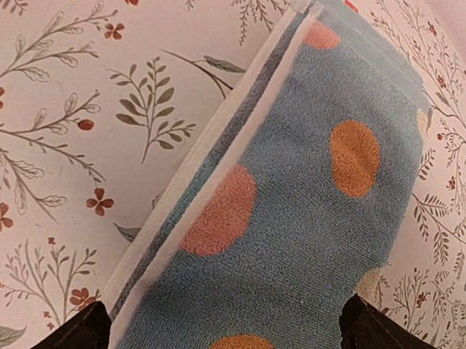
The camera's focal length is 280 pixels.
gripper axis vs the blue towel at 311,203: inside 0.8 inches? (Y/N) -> N
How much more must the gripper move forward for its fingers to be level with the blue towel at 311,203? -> Counting only the direction the gripper points, the blue towel at 311,203 is ahead of the jaw tips by 2.2 inches.
